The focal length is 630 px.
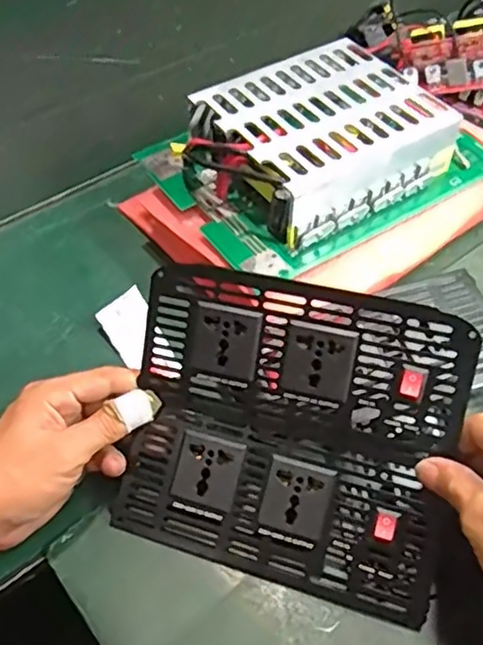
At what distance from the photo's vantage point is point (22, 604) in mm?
725

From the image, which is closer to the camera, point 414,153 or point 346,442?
point 346,442

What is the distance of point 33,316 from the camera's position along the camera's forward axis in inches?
19.74

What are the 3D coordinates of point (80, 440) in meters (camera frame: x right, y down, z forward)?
(-0.093, 0.068, 0.363)

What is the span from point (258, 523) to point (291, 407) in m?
0.07

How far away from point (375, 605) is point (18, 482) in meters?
0.21

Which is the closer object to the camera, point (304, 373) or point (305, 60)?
point (304, 373)

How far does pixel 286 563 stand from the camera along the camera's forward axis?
36.8 centimetres

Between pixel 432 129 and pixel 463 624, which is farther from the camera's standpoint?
pixel 432 129

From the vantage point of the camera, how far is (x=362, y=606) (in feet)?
1.17

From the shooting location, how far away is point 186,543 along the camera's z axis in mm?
379

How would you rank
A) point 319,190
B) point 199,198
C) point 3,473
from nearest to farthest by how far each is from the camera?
point 3,473 → point 319,190 → point 199,198

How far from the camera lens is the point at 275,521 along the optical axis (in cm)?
36.9

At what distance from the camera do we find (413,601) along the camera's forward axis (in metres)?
0.35

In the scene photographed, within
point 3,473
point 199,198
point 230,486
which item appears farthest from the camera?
point 199,198

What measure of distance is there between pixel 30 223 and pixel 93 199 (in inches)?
2.38

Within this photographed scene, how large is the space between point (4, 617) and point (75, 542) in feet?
1.39

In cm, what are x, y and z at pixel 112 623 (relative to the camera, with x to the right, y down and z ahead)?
(-7.3, 17.0, 35.7)

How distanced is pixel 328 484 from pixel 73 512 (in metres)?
0.16

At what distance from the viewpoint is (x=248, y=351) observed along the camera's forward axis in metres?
0.37

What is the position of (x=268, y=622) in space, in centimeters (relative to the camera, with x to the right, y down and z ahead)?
(1.6, 16.9, 35.3)

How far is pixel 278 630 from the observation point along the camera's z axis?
1.151 ft

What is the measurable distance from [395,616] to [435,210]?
0.30m
